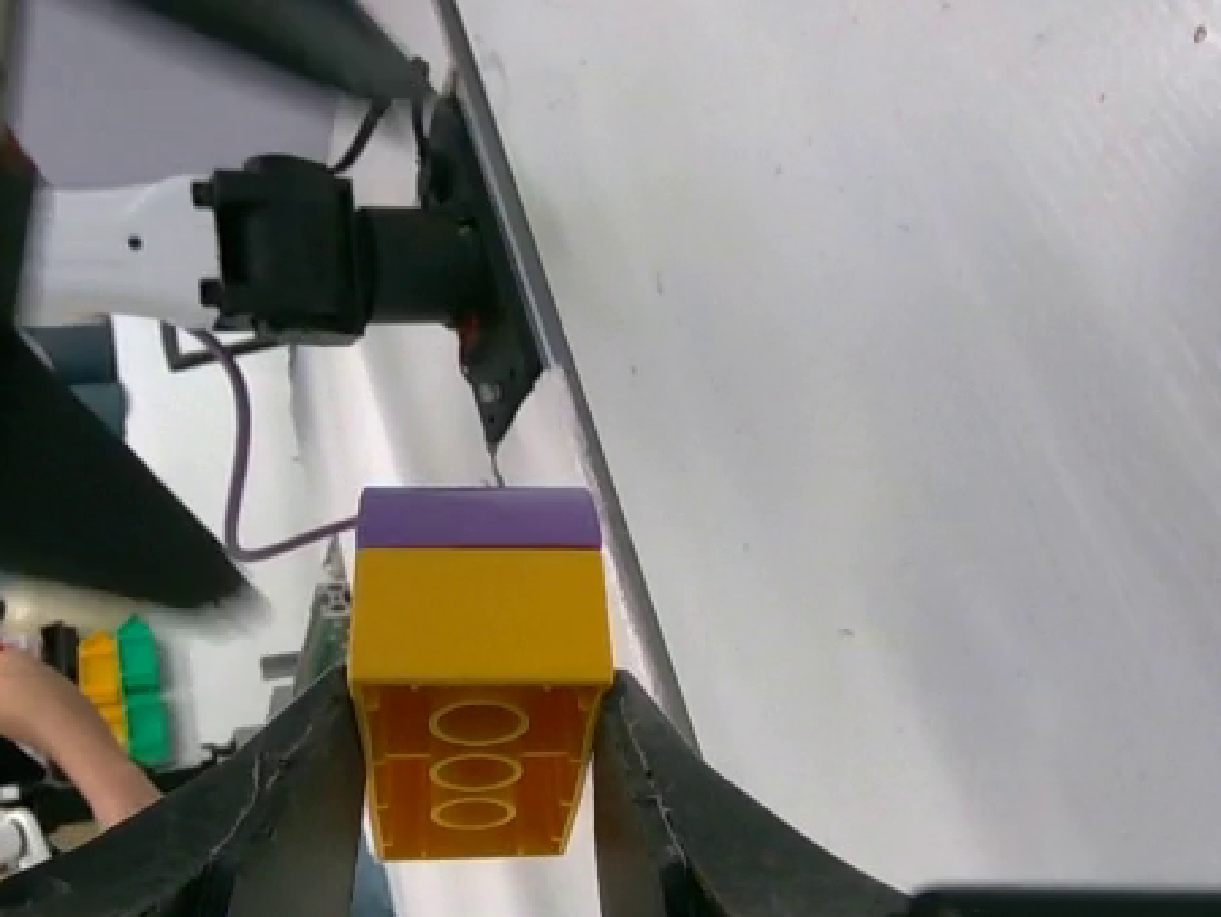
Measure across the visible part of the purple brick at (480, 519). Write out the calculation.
Physical size ≈ 3.1 cm
Edges: (359, 519), (598, 519)
Size in the image = 598 - 359 = 239 px
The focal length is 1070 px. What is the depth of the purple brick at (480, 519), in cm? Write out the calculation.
Distance from the camera = focal length * physical size / size in the image = 1070 * 3.1 / 239 = 13.9 cm
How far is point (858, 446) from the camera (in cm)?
31.9
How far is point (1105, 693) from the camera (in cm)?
24.5
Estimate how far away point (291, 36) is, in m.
0.119
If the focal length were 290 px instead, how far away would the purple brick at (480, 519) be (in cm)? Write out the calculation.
Distance from the camera = focal length * physical size / size in the image = 290 * 3.1 / 239 = 3.8 cm
